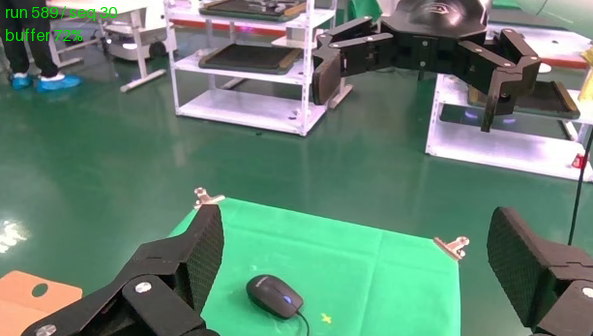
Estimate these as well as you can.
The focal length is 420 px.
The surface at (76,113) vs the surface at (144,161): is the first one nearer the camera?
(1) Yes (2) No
2
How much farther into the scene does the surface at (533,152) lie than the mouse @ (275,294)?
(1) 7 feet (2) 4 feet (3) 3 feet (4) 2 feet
1
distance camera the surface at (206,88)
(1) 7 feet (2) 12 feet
2
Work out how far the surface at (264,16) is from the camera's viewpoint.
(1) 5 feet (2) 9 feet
2
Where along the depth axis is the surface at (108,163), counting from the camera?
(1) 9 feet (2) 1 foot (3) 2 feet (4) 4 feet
1
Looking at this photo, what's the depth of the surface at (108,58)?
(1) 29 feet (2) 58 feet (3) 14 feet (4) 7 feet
3
